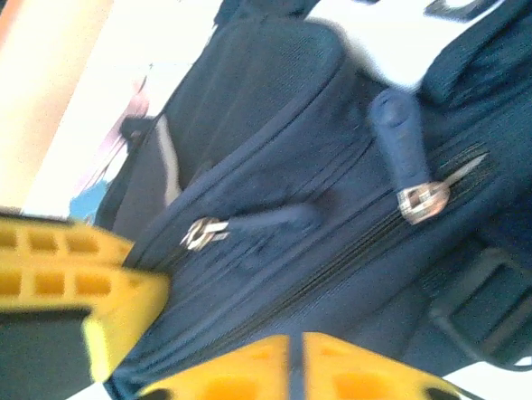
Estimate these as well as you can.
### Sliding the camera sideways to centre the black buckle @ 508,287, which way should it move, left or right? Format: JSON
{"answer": "right"}

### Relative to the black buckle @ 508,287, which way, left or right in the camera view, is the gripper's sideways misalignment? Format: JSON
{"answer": "left"}

